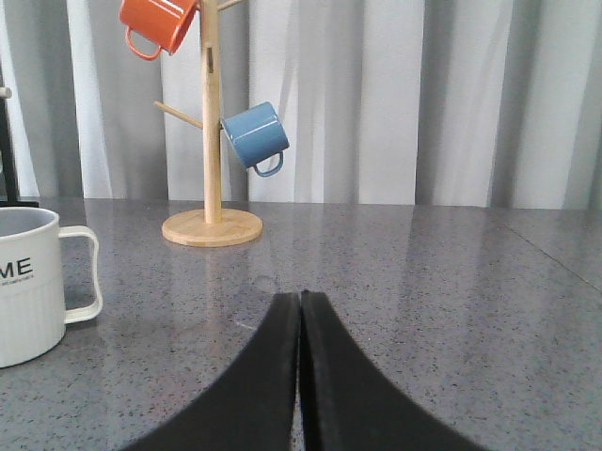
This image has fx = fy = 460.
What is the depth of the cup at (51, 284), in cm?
34.2
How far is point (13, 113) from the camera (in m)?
0.72
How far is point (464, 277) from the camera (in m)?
0.51
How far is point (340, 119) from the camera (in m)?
0.76
